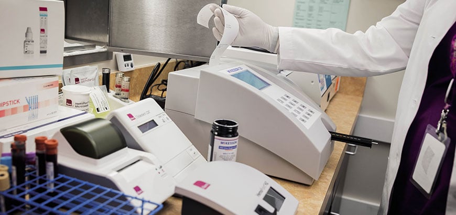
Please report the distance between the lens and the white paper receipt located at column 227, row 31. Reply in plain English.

Relative to the camera, the white paper receipt located at column 227, row 31 sits at a depth of 45.6 inches.

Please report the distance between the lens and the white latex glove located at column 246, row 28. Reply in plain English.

Relative to the camera, the white latex glove located at column 246, row 28 sits at a depth of 53.2 inches.

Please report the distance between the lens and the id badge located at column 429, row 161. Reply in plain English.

Relative to the camera, the id badge located at column 429, row 161 sits at a depth of 42.7 inches.

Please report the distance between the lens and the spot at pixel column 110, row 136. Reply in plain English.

Relative to the camera, the spot at pixel column 110, row 136 sits at a depth of 37.0 inches.

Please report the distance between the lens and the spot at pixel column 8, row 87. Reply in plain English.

Relative to the camera, the spot at pixel column 8, row 87 sits at a depth of 39.5 inches.

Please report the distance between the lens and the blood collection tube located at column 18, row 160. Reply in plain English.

Relative to the camera, the blood collection tube located at column 18, row 160 sits at a depth of 33.1 inches.

